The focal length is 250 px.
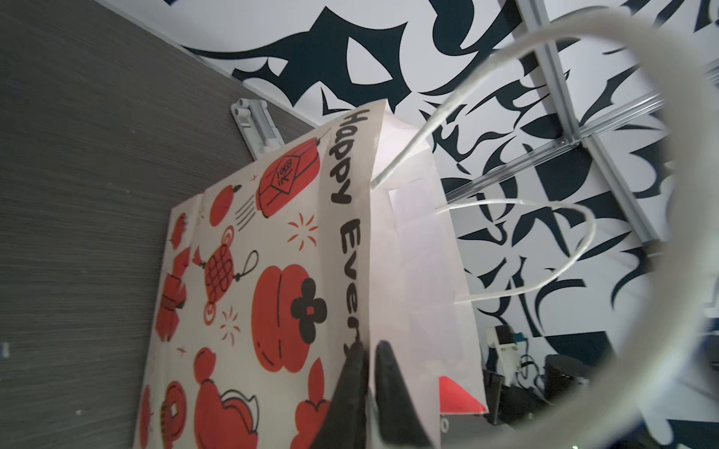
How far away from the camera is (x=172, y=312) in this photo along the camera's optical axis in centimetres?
21.3

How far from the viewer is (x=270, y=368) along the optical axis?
126 millimetres

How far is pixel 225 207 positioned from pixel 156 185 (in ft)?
0.545

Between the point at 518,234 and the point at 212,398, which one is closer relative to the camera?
the point at 212,398

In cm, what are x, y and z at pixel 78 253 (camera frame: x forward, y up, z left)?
(23.0, -3.4, 26.7)

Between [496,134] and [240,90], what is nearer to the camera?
[240,90]

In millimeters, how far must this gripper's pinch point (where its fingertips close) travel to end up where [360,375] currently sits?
20

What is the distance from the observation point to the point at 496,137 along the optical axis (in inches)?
28.12

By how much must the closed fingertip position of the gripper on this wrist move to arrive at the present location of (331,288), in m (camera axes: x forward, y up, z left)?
(0.020, 0.019, 0.016)

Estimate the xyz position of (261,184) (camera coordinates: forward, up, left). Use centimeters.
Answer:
(17.4, 2.0, 7.4)

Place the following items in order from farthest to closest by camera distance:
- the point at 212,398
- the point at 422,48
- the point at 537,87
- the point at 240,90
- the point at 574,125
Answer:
1. the point at 574,125
2. the point at 537,87
3. the point at 422,48
4. the point at 240,90
5. the point at 212,398

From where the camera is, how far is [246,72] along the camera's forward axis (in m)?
0.451

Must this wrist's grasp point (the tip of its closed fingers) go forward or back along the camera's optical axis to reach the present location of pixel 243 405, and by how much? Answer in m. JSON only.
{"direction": "forward", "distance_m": 0.038}

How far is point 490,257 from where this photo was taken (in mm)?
833

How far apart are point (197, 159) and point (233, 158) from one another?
0.050 meters

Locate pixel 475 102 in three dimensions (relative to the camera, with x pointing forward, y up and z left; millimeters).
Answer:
(600, 250, -256)

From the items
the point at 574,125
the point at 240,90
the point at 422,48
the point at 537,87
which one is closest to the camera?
the point at 240,90

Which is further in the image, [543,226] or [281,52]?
[543,226]

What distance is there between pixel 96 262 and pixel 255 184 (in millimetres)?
196

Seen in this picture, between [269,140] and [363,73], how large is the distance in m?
0.226

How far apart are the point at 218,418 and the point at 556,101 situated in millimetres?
771

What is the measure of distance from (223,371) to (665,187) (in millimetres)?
916

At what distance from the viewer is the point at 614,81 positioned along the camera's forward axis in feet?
1.919

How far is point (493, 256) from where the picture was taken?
82.7cm

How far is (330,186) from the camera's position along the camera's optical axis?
12.9 cm

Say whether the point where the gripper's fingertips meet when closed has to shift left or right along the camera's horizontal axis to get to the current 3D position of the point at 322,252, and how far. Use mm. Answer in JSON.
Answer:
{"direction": "left", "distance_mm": 21}

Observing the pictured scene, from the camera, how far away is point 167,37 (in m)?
0.385
